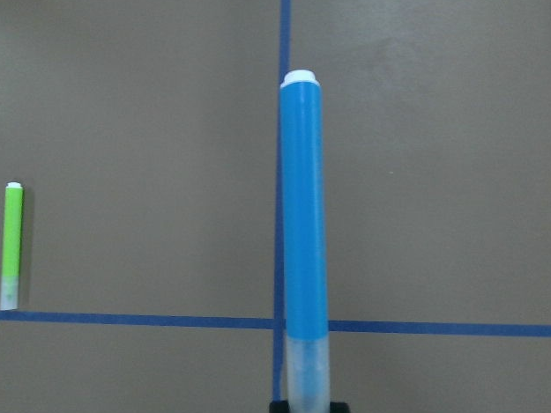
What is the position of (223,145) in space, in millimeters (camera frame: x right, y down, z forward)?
(-51, -60, 399)

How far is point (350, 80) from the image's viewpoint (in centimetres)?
38.0

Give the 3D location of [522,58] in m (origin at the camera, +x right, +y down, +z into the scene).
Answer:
(0.216, -0.130, 0.355)

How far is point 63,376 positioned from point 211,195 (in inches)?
9.62

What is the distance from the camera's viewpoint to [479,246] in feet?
1.160

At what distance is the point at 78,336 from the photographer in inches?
16.38

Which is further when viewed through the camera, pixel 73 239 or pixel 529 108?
pixel 73 239

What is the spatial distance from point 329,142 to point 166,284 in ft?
0.693

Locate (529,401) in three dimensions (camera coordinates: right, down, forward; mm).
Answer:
(213, 163, 340)

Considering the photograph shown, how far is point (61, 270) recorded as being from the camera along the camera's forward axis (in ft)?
1.390

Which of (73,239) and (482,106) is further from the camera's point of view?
(73,239)

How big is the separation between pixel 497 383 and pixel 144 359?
1.061 feet

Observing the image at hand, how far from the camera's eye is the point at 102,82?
0.426 meters

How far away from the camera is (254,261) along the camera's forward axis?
15.25 inches

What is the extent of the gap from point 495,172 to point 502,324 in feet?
0.429

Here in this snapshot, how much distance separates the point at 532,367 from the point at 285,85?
0.339 m

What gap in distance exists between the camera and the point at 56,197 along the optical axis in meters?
0.429

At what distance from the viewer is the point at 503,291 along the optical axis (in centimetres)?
34.8

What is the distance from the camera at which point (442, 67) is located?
1.203ft

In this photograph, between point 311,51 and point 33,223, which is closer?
point 311,51

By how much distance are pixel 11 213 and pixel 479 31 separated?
1.613 feet
